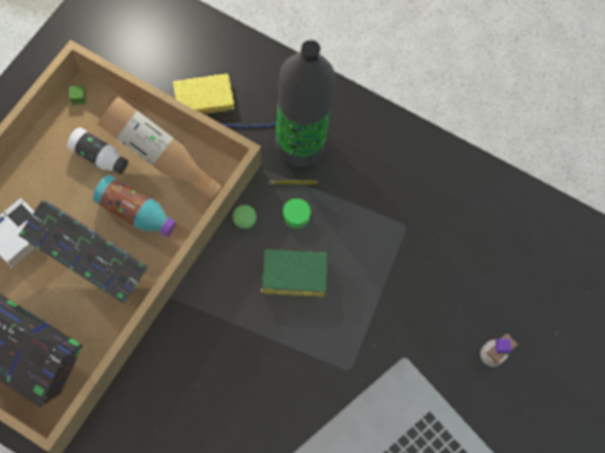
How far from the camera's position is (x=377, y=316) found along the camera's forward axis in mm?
1469

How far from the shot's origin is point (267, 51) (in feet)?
5.421

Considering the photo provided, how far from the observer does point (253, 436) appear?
4.538 feet

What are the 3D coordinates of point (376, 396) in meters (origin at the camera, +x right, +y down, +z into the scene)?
(0.119, 0.274, 1.406)

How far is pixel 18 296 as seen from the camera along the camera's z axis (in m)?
1.444

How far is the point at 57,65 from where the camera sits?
1.530 m

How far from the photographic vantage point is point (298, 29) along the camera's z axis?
2518 millimetres

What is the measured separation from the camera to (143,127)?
4.801 feet

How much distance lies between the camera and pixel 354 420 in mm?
1390

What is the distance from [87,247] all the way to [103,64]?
36.0cm

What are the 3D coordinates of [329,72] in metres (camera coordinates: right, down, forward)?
(0.042, -0.237, 1.348)

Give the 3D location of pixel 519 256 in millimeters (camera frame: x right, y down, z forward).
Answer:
(376, 51, 1524)

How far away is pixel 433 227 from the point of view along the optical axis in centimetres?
153.5
